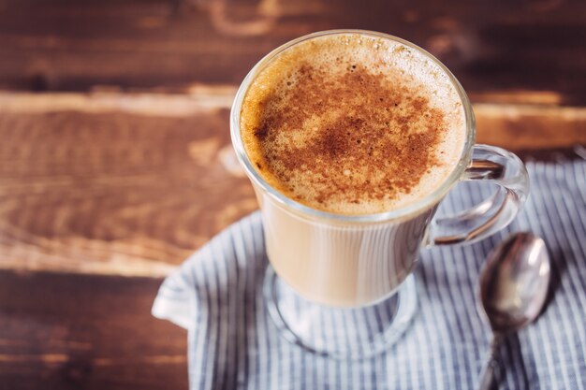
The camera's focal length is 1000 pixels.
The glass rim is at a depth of 0.322 meters.
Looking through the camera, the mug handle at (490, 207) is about 0.377 meters away.
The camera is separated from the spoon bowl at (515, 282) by 0.405 meters.
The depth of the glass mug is 0.350 meters.
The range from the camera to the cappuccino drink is 0.344 meters.
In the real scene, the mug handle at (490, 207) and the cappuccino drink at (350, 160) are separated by 0.066 meters, point to point.
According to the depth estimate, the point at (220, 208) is 0.441 meters from the camera.
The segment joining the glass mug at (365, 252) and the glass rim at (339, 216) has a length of 0.032 meters.
